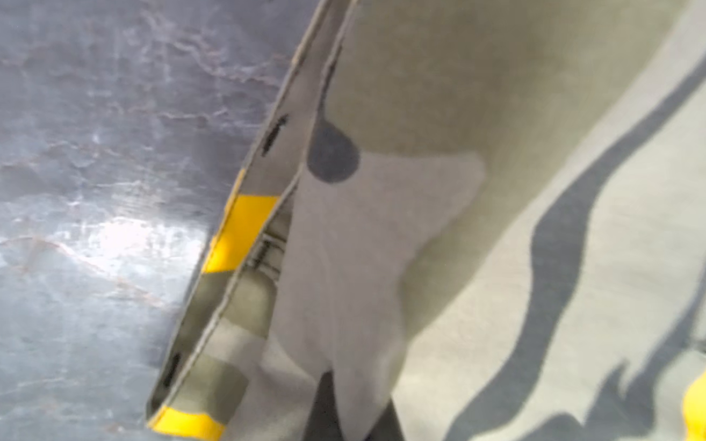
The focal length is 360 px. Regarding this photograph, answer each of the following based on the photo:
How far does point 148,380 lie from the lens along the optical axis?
13.0 cm

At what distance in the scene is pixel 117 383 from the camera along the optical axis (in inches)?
5.00

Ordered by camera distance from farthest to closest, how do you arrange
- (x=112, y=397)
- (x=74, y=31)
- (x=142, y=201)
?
(x=112, y=397), (x=142, y=201), (x=74, y=31)

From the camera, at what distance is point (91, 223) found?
10.2 cm

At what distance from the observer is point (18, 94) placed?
0.083 metres

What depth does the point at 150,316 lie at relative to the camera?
0.120 metres

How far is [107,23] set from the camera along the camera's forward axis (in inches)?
3.26

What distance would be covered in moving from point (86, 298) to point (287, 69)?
0.090 meters

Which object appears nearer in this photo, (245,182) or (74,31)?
(74,31)

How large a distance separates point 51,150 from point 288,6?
7.2cm

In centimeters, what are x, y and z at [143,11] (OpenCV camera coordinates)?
(-5.2, -4.8, 8.4)

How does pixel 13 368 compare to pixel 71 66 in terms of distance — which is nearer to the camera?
pixel 71 66

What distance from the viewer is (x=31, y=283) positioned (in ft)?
0.340

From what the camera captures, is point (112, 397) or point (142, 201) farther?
point (112, 397)

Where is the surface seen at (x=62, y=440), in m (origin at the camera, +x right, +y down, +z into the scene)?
(-0.101, 0.071, 0.130)

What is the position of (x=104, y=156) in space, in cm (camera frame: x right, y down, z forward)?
(-6.8, -1.6, 9.5)

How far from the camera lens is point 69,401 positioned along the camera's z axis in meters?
0.124

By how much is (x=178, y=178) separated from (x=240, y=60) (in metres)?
0.037

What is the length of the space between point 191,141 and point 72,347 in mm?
75

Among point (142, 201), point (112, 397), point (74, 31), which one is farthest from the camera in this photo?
point (112, 397)

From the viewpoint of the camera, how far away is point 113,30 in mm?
84

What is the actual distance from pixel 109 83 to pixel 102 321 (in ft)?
0.230

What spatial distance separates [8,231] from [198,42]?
0.071 metres
